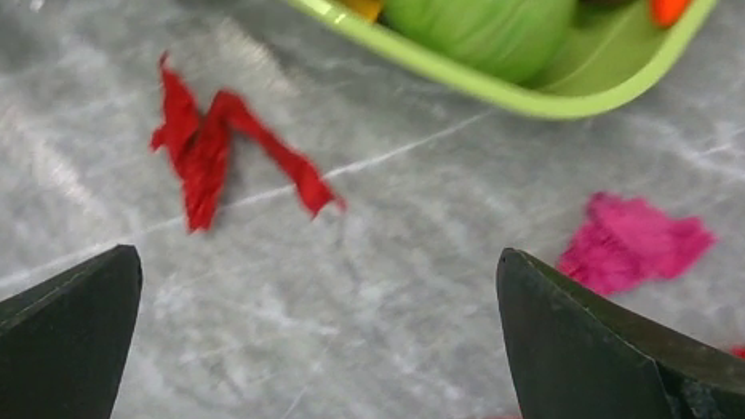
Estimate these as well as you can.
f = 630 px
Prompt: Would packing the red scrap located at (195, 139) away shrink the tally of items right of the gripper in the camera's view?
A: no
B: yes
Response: A

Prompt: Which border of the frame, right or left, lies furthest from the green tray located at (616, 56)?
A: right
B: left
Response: B

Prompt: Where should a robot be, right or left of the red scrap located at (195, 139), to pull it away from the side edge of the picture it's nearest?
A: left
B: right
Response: B

